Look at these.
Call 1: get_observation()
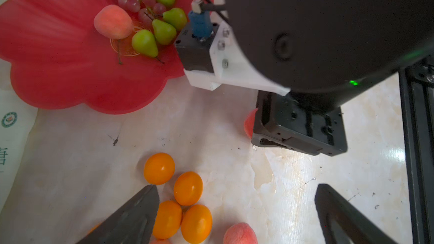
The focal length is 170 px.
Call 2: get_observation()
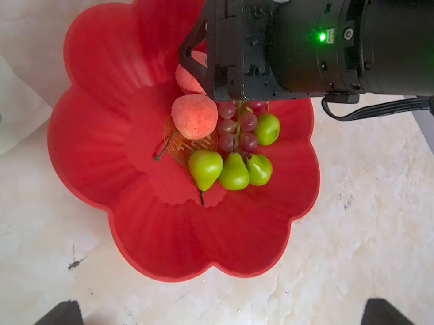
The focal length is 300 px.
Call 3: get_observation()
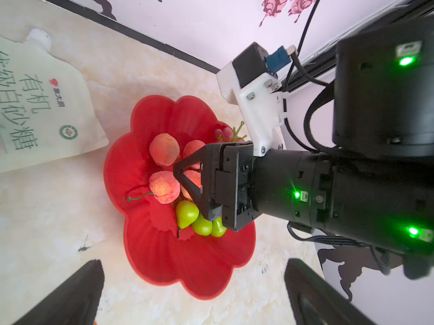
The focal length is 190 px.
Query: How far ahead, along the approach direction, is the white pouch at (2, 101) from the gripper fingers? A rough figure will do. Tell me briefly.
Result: About 0.13 m along the axis.
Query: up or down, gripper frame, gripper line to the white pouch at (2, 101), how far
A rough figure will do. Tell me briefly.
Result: Just 0.05 m up.
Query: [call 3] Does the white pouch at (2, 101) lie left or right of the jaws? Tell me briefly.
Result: left
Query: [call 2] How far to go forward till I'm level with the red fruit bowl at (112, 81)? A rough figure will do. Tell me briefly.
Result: 0.19 m along the approach axis.
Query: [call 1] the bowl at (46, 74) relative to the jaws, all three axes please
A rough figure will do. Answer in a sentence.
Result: The bowl at (46, 74) is 0.22 m to the left, 0.03 m up and 0.13 m forward.
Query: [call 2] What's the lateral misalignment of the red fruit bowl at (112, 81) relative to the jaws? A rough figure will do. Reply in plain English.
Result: 0.09 m to the left to line up with the red fruit bowl at (112, 81).
